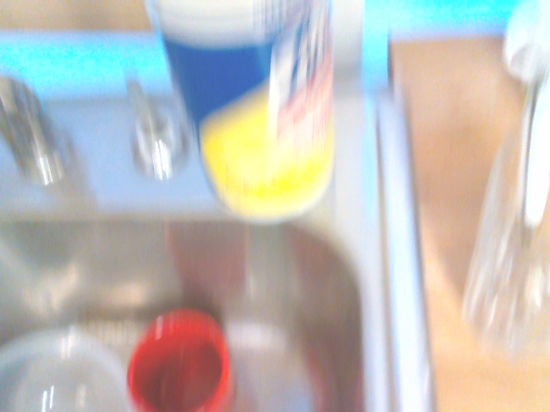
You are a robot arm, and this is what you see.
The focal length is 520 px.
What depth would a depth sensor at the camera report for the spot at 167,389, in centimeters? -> 51.3
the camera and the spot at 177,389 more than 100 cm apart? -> no
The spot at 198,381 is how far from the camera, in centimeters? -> 51.8
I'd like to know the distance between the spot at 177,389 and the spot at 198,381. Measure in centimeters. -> 2.1
